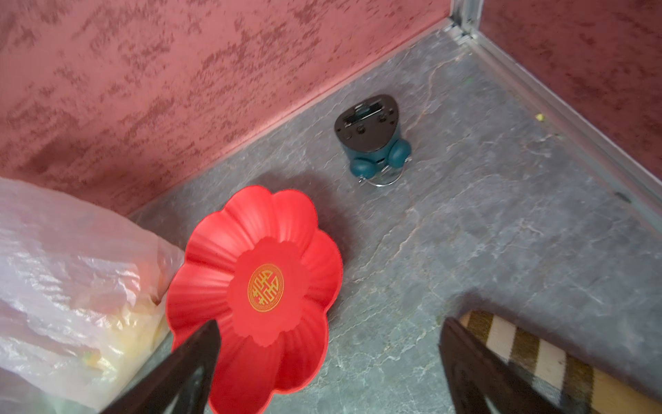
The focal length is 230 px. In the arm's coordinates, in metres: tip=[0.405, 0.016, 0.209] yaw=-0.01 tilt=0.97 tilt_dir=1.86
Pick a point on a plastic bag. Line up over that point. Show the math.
Plastic bag: pixel (88, 270)
Spot straight below the gripper: (396, 324)
Gap right in the image ≈ -0.338 m
Gap up in the image ≈ 0.056 m
Image right, in the arm's axes = (cos(yaw), sin(yaw)) = (cos(-0.01), sin(-0.01)) = (1.000, -0.010)
Image up, in the arm's axes = (-sin(yaw), cos(yaw)) = (0.010, 1.000)
Move = gap right × image right + gap up × image up = -0.338 × (1.000, -0.010) + 0.056 × (0.010, 1.000) = (-0.337, 0.059) m
Target = tip + move = (0.405, 0.016) + (-0.337, 0.059) = (0.068, 0.075) m
Distance to move = √((-0.337)² + 0.059²) = 0.342 m
Already lined up (within 0.02 m)? 0.342 ≥ 0.02, so no
